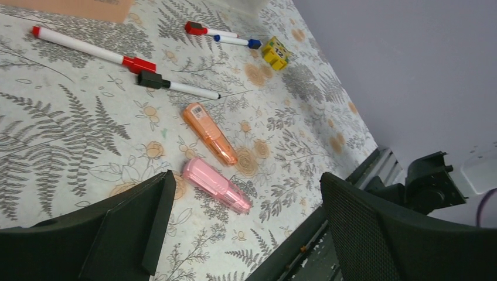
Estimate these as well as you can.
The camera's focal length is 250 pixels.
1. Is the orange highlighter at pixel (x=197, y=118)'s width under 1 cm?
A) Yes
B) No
B) No
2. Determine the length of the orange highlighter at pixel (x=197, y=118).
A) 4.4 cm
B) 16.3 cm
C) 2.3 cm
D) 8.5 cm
D) 8.5 cm
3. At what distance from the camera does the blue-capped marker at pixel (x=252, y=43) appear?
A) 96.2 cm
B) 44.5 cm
B) 44.5 cm
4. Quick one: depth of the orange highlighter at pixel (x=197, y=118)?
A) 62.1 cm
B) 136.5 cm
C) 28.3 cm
C) 28.3 cm
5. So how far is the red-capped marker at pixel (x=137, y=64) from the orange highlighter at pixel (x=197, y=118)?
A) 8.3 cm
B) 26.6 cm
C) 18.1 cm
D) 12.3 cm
A) 8.3 cm
